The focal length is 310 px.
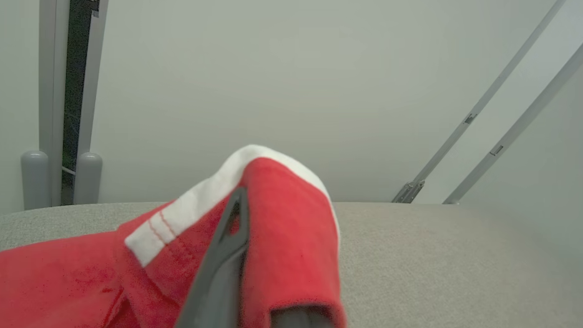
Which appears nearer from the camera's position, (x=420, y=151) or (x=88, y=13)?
(x=88, y=13)

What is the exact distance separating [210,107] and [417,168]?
0.80m

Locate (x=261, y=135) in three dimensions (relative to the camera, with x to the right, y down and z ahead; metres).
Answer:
(-0.064, -0.060, 0.645)

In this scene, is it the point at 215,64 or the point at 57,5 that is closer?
the point at 57,5

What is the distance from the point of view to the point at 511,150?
92.7 cm

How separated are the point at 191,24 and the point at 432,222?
1.669ft

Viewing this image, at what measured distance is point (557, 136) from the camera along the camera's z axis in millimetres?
833

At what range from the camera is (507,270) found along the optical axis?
19.83 inches

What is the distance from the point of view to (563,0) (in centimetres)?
82.1

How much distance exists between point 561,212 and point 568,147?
0.16 meters

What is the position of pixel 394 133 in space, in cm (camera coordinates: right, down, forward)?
(27.9, -8.3, 87.8)

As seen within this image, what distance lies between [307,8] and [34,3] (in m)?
0.38

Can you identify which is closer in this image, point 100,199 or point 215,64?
point 215,64

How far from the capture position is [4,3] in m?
0.31

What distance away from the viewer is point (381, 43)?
0.64m

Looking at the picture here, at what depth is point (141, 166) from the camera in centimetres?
54.8

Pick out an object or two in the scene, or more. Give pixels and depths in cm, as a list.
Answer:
- plain red garment (15, 308): 15.1 cm

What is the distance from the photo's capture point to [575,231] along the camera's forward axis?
77.8 centimetres
